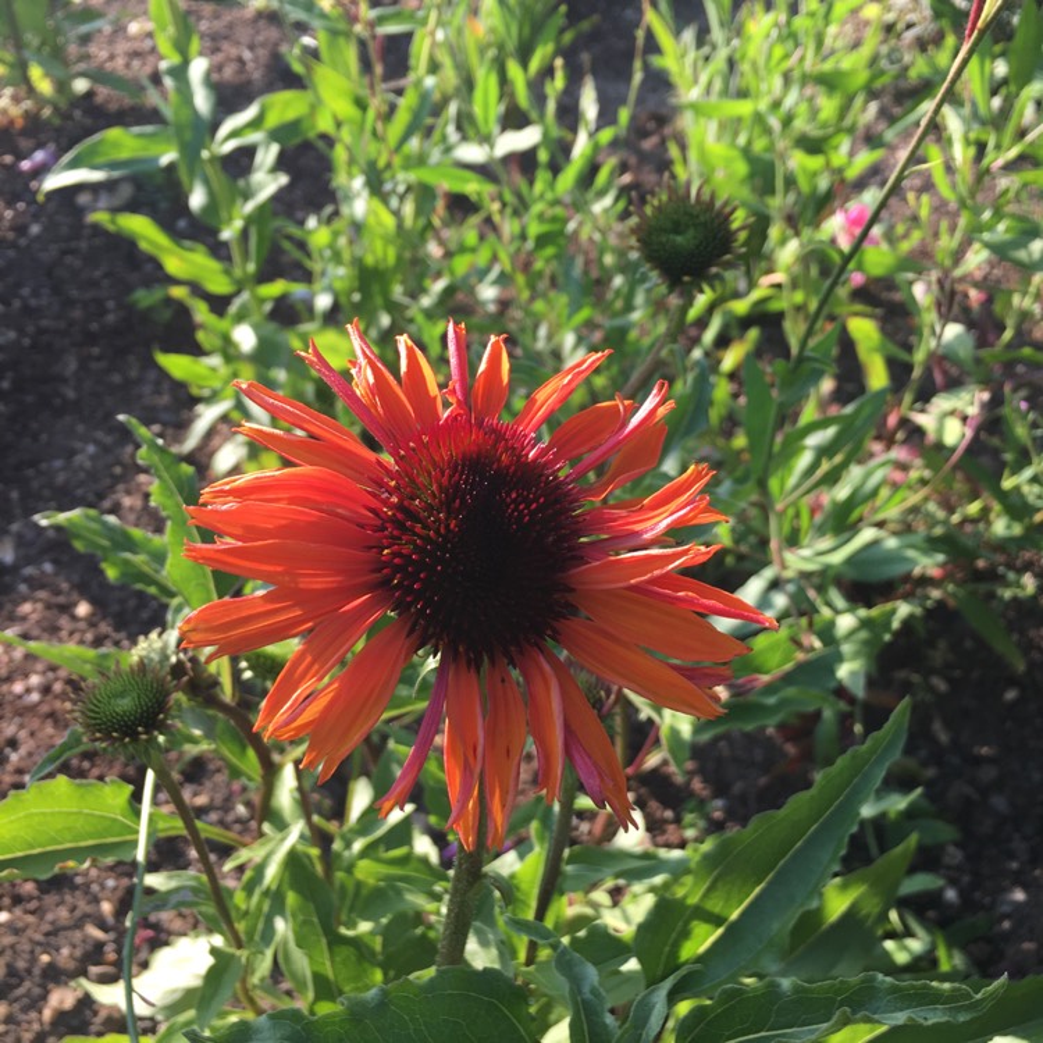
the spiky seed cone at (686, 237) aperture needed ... 2.2 cm
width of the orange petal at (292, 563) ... 0.7 cm
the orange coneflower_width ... 9.1 cm
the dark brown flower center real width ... 3.3 cm
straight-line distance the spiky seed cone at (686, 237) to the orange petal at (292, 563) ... 14.1 cm
